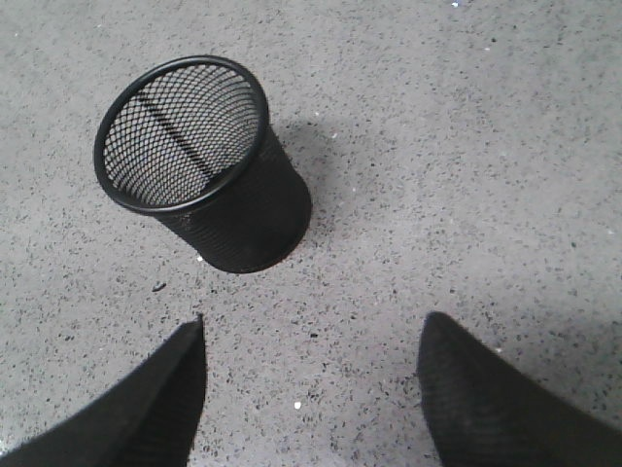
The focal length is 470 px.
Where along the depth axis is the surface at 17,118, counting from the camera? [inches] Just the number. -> 16.0
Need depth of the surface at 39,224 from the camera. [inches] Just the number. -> 13.8
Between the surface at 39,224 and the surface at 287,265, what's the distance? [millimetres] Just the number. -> 196
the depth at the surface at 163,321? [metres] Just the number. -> 0.293
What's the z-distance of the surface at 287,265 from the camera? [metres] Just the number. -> 0.289
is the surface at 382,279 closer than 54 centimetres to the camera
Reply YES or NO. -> YES.
